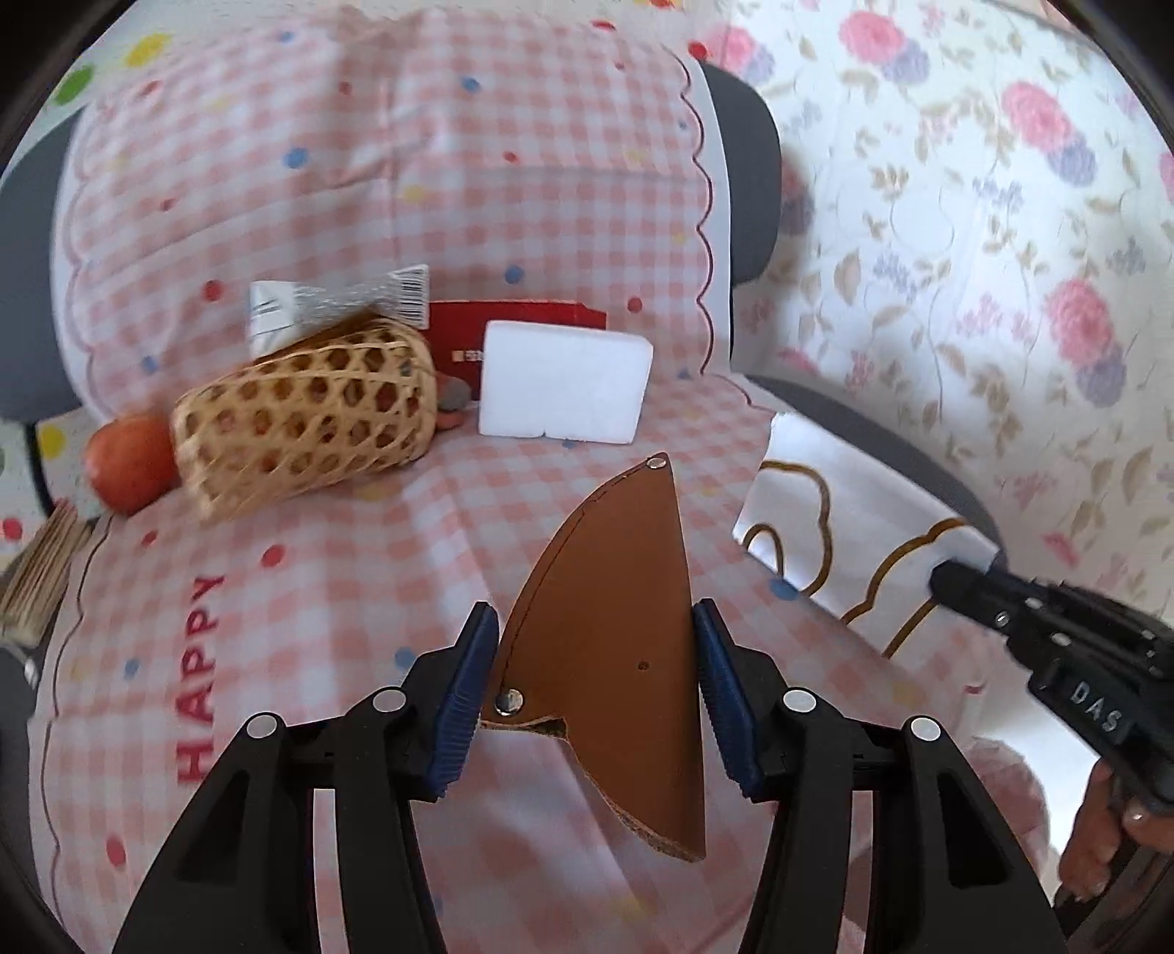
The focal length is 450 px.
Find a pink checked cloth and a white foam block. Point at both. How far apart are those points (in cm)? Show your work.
Pink checked cloth: at (523, 157), depth ~ 25.5 cm
White foam block: at (548, 379), depth ~ 26.1 cm
Difference across the image ~ 17.6 cm
Depth difference = 26.1 - 25.5 = 0.6 cm
Total distance = sqrt(difference across the image**2 + depth difference**2) = sqrt(17.6**2 + 0.6**2) = 17.6 cm
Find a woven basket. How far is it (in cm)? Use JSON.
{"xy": [323, 412], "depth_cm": 18.0}
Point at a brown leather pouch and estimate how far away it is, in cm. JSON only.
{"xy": [596, 660], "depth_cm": 10.7}
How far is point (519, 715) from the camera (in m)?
0.095
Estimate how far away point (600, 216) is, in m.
0.311
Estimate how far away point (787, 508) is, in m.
0.200
